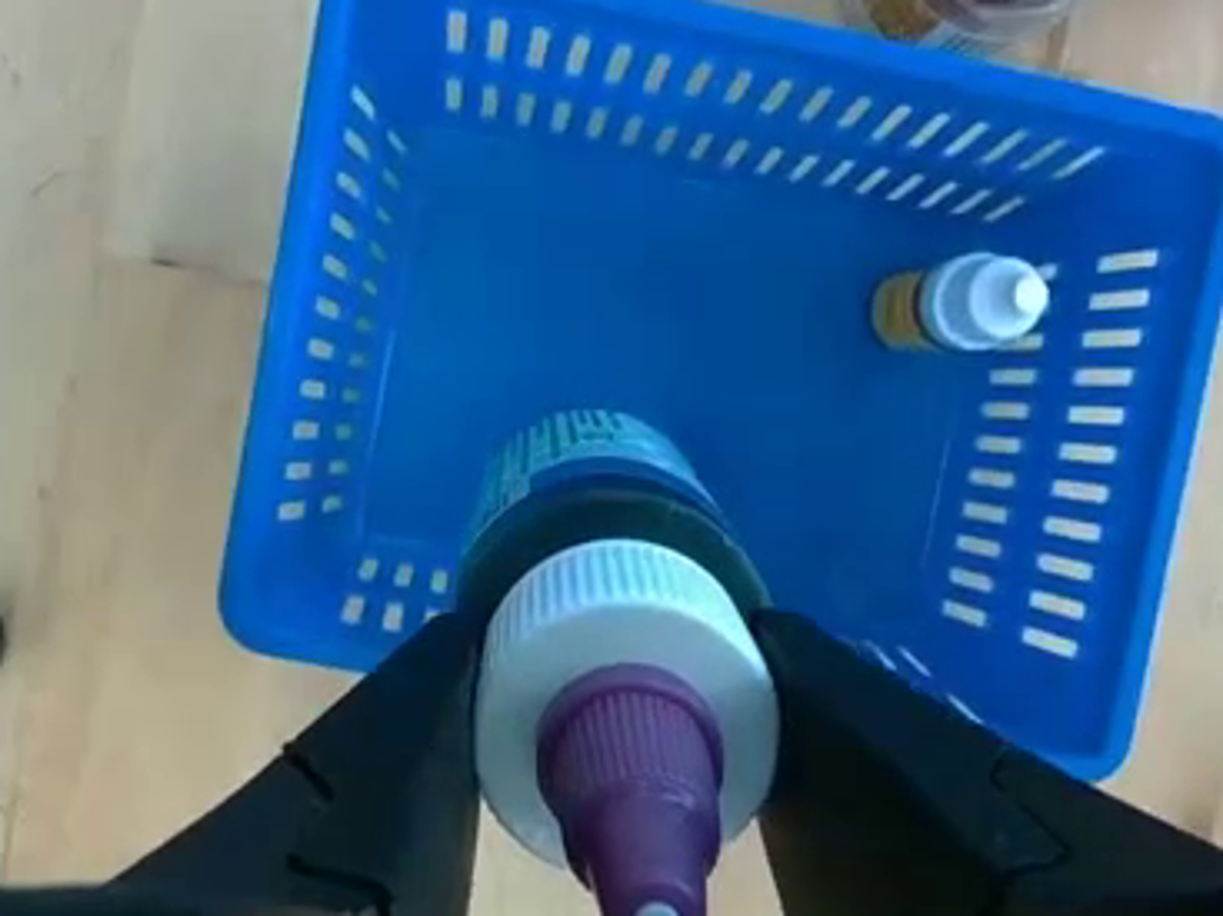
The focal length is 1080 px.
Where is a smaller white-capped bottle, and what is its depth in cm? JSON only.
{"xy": [961, 308], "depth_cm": 19.3}
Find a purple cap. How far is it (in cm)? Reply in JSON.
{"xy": [628, 731], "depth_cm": 8.4}
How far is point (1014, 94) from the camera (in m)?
0.174
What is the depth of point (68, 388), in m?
0.222
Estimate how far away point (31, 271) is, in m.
0.220
